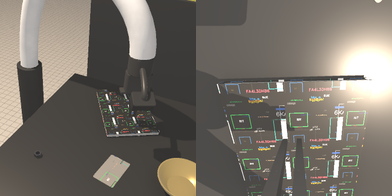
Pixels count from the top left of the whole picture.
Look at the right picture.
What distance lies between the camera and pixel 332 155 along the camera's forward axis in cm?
15.6

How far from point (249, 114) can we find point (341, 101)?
9.4cm

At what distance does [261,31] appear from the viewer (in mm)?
122

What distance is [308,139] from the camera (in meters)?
0.15

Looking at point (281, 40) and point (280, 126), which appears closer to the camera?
point (281, 40)

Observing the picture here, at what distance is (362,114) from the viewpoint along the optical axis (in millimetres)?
133

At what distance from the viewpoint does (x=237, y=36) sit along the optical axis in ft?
0.41

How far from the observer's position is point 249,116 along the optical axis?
0.14 metres

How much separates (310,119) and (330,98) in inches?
1.20

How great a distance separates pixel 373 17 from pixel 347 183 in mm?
195

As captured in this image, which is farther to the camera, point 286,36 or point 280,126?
point 280,126

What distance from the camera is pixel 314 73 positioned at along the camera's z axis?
0.13 m

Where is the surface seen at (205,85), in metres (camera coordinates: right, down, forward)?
(-0.090, -0.013, 0.145)

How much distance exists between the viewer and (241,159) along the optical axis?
16.6 centimetres

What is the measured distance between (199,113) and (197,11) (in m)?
0.10

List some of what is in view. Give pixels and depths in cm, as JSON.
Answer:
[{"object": "book", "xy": [304, 117], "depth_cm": 13.9}]

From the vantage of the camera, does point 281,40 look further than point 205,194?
No

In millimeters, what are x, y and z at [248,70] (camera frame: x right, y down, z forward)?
(-44, -27, 136)
